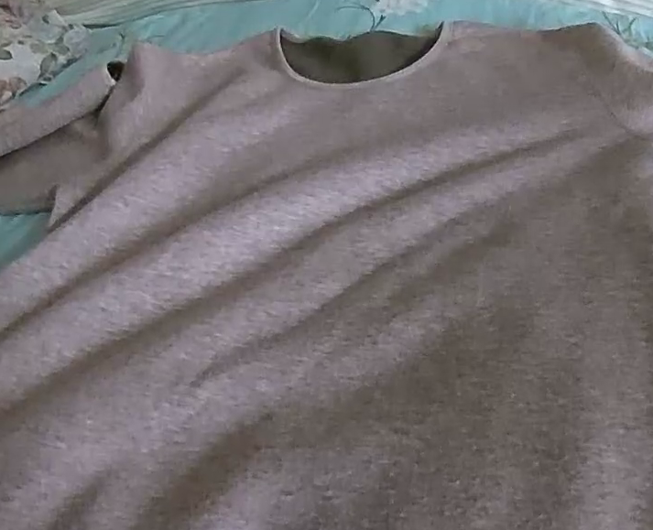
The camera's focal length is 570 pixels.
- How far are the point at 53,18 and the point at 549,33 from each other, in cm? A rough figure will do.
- 65 centimetres.
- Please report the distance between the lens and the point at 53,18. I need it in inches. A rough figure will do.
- 28 inches.
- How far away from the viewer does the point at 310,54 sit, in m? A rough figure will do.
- 0.51 metres.
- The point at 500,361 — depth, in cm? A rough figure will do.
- 23 centimetres.
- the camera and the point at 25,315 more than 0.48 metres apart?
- No.
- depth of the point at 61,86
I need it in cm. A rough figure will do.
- 62 centimetres.
